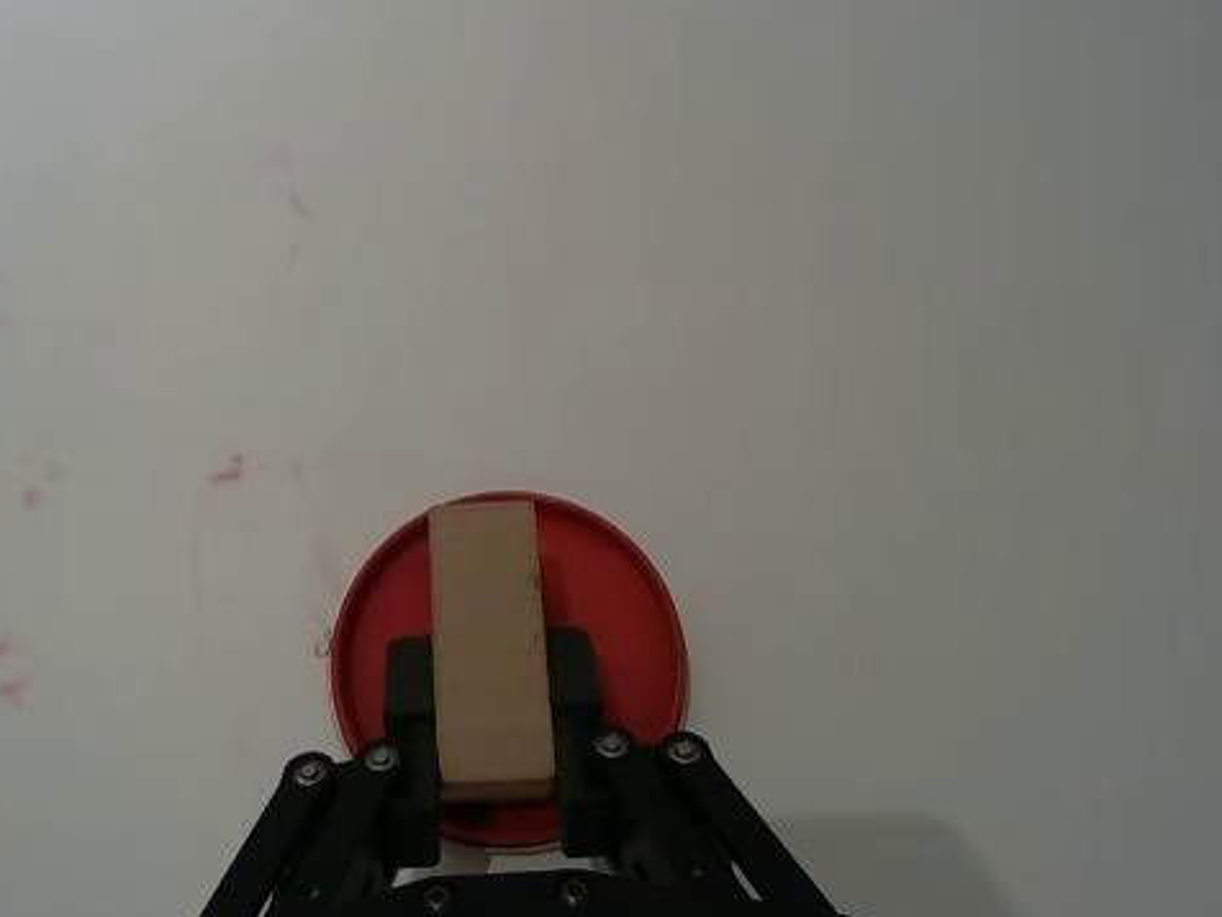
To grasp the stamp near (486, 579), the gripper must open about 18 mm.
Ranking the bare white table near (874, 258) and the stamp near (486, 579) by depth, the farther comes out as the bare white table.
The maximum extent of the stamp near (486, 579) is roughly 49 mm.
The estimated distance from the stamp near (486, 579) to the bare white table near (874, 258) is 135 mm.
